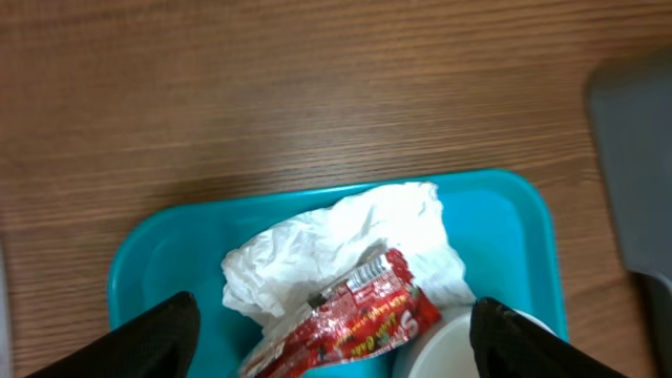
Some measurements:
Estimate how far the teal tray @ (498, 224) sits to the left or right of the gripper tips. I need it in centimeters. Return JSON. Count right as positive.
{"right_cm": 12.3}
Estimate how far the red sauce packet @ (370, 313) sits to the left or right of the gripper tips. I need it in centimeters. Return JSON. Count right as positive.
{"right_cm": 2.1}
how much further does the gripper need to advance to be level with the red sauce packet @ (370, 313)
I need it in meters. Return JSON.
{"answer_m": 0.087}
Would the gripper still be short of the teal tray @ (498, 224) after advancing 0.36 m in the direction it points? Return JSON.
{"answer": false}
